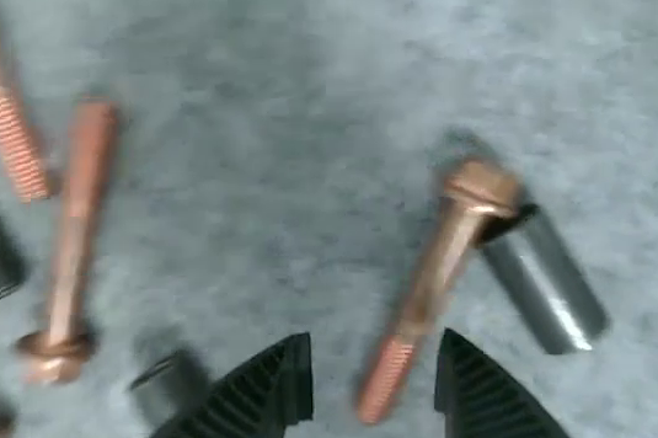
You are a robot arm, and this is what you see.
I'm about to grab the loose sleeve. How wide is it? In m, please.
around 0.017 metres
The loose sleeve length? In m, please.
around 0.035 metres
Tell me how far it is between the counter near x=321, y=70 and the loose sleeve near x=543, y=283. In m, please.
around 0.075 metres
